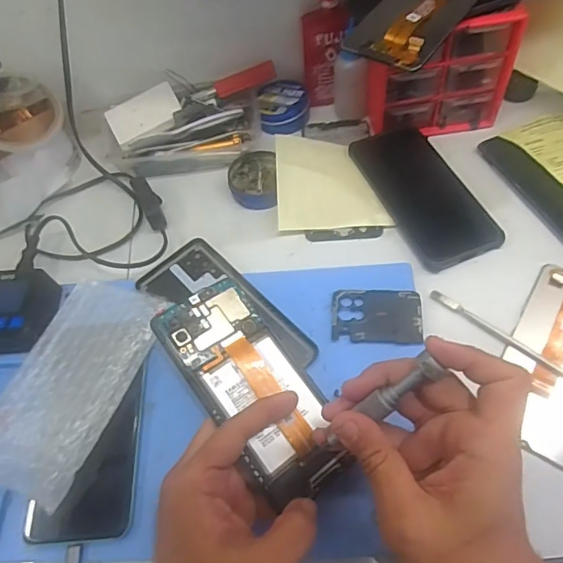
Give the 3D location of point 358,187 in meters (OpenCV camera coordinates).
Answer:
(0.074, -0.089, 0.467)

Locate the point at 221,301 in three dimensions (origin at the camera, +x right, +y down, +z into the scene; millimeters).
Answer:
(-44, 15, 361)

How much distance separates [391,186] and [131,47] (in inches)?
12.16

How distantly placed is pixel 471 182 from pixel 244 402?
304mm

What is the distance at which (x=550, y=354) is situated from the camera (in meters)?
0.372

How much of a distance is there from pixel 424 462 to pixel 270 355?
12.2cm

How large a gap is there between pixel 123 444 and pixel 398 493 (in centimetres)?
19.8

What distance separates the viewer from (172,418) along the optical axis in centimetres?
38.2

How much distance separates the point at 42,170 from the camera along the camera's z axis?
0.504 m

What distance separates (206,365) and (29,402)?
0.461 feet

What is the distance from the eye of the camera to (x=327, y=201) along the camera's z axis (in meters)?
0.461

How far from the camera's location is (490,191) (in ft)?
1.509

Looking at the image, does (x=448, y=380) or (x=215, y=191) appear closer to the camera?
(x=448, y=380)

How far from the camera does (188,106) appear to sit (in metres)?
0.517

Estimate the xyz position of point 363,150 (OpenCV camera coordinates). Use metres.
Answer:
(0.082, -0.133, 0.492)

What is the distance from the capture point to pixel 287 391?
325mm

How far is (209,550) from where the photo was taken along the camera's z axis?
258mm

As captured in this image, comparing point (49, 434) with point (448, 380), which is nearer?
point (448, 380)

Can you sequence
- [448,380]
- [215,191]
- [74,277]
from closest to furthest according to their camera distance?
1. [448,380]
2. [74,277]
3. [215,191]

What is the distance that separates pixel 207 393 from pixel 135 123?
0.332 meters

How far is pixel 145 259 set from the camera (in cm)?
46.3

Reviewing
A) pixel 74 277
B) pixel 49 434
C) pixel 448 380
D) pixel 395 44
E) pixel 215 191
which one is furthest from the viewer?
pixel 215 191

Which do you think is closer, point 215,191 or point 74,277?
point 74,277
